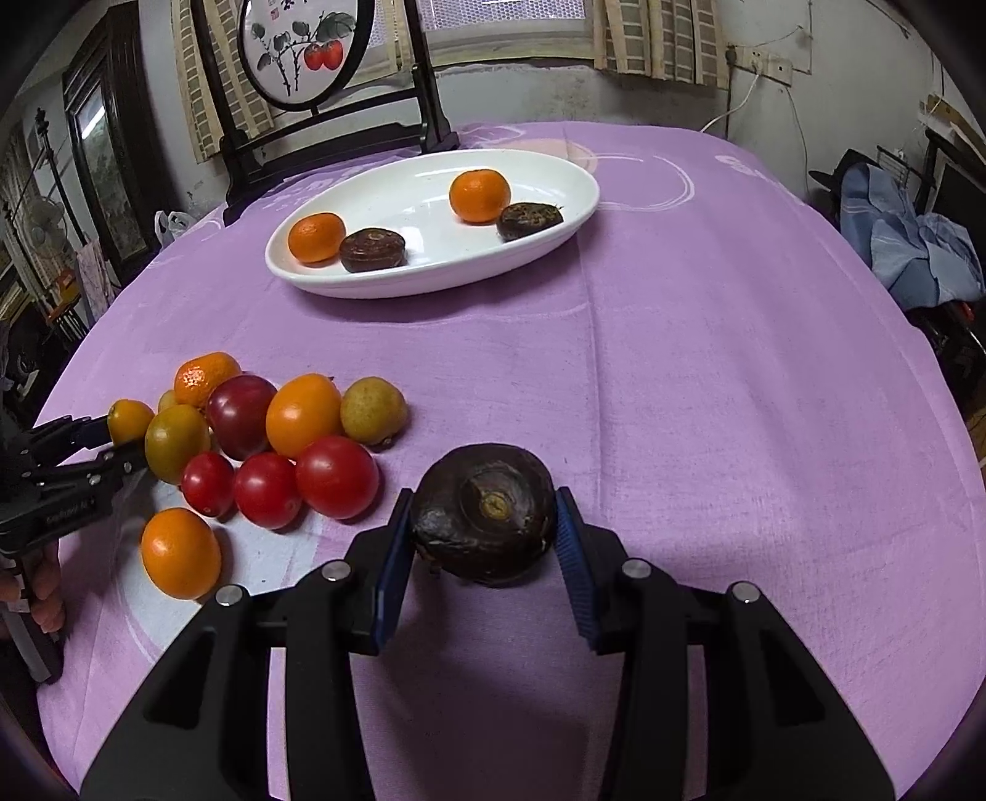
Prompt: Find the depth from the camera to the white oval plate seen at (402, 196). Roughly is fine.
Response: 32 cm.

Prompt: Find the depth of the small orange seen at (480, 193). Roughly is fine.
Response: 24 cm.

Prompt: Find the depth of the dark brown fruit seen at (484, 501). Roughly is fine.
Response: 10 cm.

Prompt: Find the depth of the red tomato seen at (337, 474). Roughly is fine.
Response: 12 cm.

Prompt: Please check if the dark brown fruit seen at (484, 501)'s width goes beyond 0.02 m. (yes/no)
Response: Yes.

